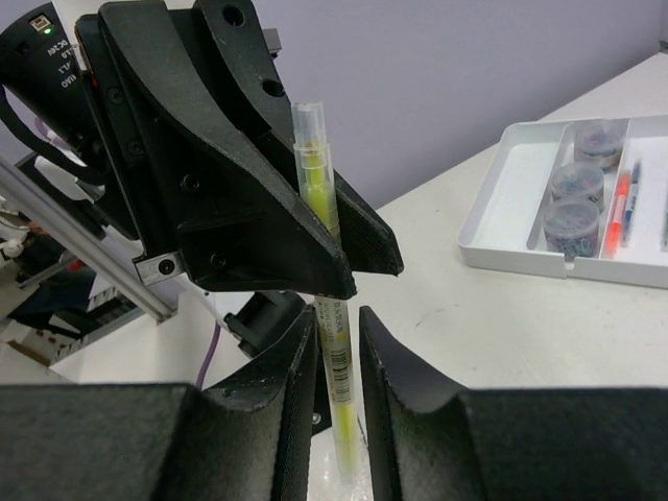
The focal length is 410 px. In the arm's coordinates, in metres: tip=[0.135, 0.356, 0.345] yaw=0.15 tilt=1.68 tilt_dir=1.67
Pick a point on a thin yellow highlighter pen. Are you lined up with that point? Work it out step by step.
Thin yellow highlighter pen: at (337, 355)
Going straight down, the gripper lands at: (338, 306)
Gap right in the picture ≈ 0.004 m
Gap up in the picture ≈ -0.028 m
Picture right, in the arm's axes = (cos(yaw), sin(yaw)) = (cos(0.15), sin(0.15)) = (0.989, 0.149)
Picture up, in the arm's axes = (-sin(yaw), cos(yaw)) = (-0.149, 0.989)
Move = gap right × picture right + gap up × picture up = 0.004 × (0.989, 0.149) + (-0.028) × (-0.149, 0.989) = (0.008, -0.027) m
Target = tip + move = (0.135, 0.356) + (0.008, -0.027) = (0.143, 0.329) m
Distance to move = √(0.008² + (-0.027)²) = 0.028 m
Lined up (within 0.02 m)? 0.028 ≥ 0.02, so no
